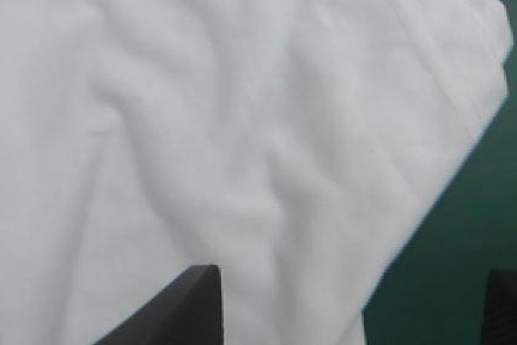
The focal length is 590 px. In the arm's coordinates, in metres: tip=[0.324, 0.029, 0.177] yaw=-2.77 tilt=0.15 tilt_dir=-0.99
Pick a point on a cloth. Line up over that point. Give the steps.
Cloth: at (245, 83)
Spot straight below the gripper: (358, 180)
Gap right in the picture ≈ -0.042 m
Gap up in the picture ≈ 0.036 m
Picture right, in the arm's axes = (cos(yaw), sin(yaw)) = (cos(-2.77), sin(-2.77)) = (-0.932, -0.363)
Picture up, in the arm's axes = (-sin(yaw), cos(yaw)) = (0.363, -0.932)
Move = gap right × picture right + gap up × picture up = -0.042 × (-0.932, -0.363) + 0.036 × (0.363, -0.932) = (0.052, -0.018) m
Target = tip + move = (0.324, 0.029) + (0.052, -0.018) = (0.376, 0.011) m
Distance to move = √(0.052² + (-0.018)²) = 0.055 m
Lined up before the move (within 0.02 m)? 0.055 ≥ 0.02, so no
